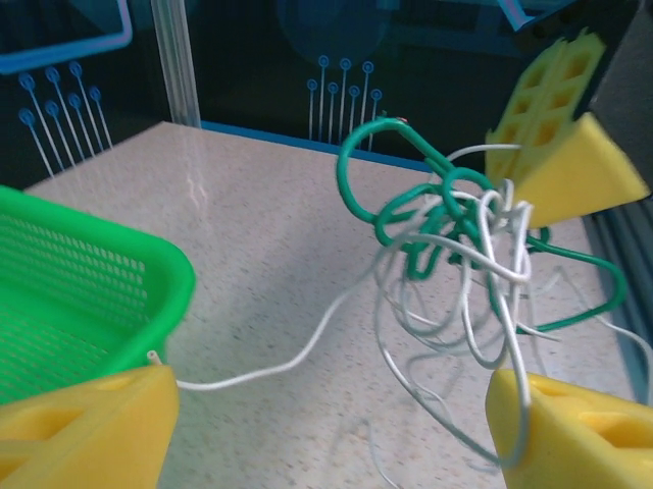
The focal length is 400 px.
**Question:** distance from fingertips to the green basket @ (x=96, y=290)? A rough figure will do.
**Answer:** 29 centimetres away.

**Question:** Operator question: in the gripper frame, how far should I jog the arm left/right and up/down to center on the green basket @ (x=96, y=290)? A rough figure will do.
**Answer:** Move 19 centimetres to the left and 11 centimetres down.

